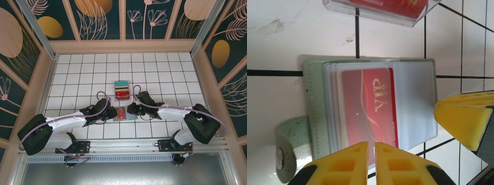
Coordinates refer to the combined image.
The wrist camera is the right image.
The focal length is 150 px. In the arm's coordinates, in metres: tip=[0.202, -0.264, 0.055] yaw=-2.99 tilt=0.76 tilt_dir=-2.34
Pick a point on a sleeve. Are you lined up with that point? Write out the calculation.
Sleeve: at (366, 108)
Going straight down, the gripper lands at: (343, 134)
Offset right in the picture ≈ 0.022 m
Offset up in the picture ≈ 0.020 m
Picture right, in the arm's axes = (cos(yaw), sin(yaw)) = (cos(-2.99), sin(-2.99)) = (-0.989, -0.151)
Picture up, in the arm's axes = (-sin(yaw), cos(yaw)) = (0.151, -0.989)
Move = offset right × picture right + offset up × picture up = 0.022 × (-0.989, -0.151) + 0.020 × (0.151, -0.989) = (-0.019, -0.023) m
New position = tip + move = (0.202, -0.264) + (-0.019, -0.023) = (0.183, -0.287) m
Distance to move = √((-0.019)² + (-0.023)²) = 0.030 m
Lined up (within 0.02 m)? 0.030 ≥ 0.02, so no
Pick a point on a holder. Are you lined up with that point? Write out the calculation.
Holder: at (378, 9)
Going straight down, the gripper lands at: (343, 134)
Offset right in the picture ≈ 0.033 m
Offset up in the picture ≈ 0.109 m
Picture right, in the arm's axes = (cos(yaw), sin(yaw)) = (cos(-2.99), sin(-2.99)) = (-0.989, -0.151)
Picture up, in the arm's axes = (-sin(yaw), cos(yaw)) = (0.151, -0.989)
Move = offset right × picture right + offset up × picture up = 0.033 × (-0.989, -0.151) + 0.109 × (0.151, -0.989) = (-0.016, -0.113) m
New position = tip + move = (0.202, -0.264) + (-0.016, -0.113) = (0.186, -0.377) m
Distance to move = √((-0.016)² + (-0.113)²) = 0.114 m
Lined up (within 0.02 m)? 0.114 ≥ 0.02, so no
